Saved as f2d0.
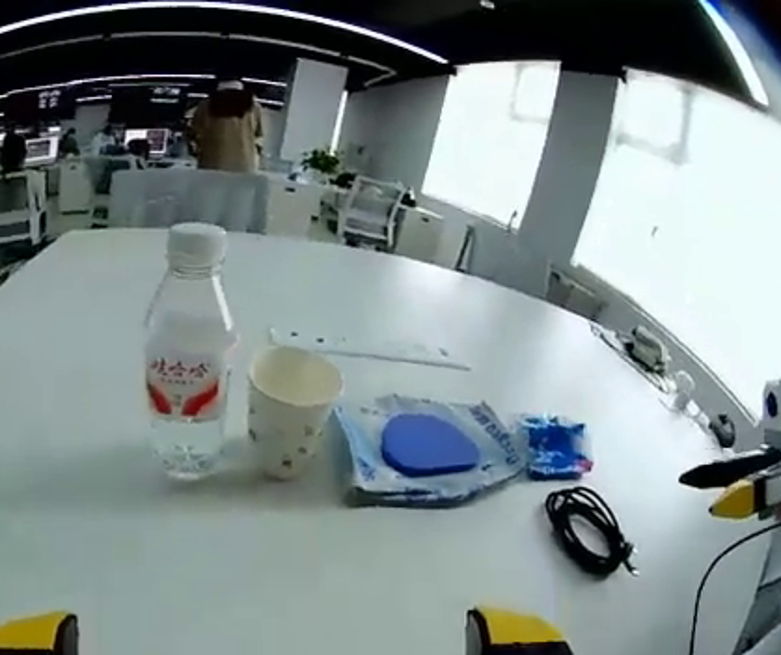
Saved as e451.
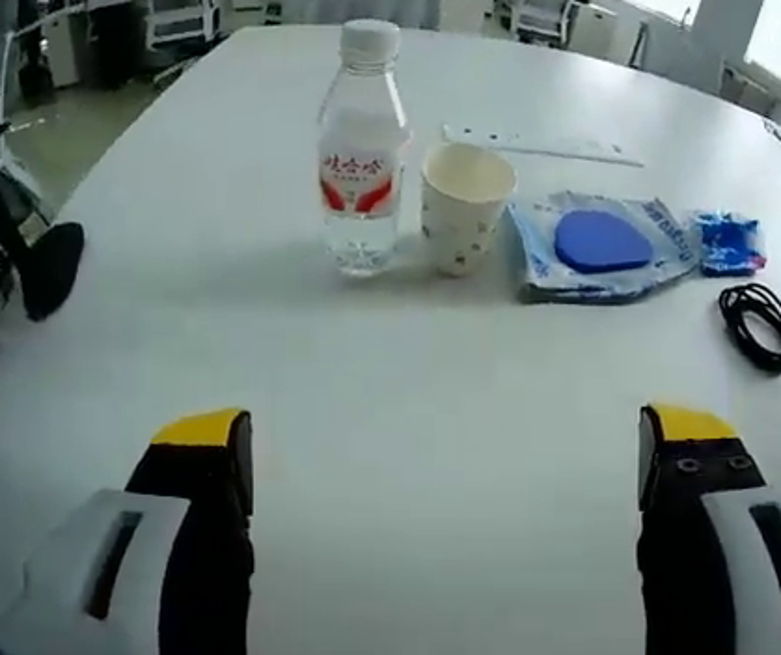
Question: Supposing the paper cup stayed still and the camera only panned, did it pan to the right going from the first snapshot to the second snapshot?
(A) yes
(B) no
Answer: (B) no

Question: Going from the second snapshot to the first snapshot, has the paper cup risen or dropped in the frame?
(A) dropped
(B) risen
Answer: (A) dropped

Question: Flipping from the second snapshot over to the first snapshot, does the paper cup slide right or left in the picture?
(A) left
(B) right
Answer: (A) left

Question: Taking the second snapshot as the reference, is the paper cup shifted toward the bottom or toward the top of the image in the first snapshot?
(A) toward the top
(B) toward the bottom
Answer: (B) toward the bottom

